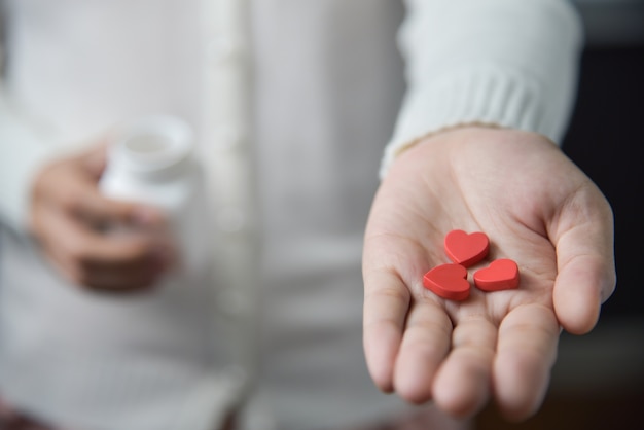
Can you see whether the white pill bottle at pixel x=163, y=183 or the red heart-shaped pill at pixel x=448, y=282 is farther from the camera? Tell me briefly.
The white pill bottle, by depth.
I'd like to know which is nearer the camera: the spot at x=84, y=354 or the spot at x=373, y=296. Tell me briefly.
Going with the spot at x=373, y=296.
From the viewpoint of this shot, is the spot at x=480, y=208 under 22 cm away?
No
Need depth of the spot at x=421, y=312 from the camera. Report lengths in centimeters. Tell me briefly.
The camera is 46.0 cm from the spot at x=421, y=312.
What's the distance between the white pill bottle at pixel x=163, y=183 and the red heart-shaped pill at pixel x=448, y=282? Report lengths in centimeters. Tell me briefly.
Around 22.4 cm, point to point.
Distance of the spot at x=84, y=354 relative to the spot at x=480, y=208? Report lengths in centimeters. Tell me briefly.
28.4 cm
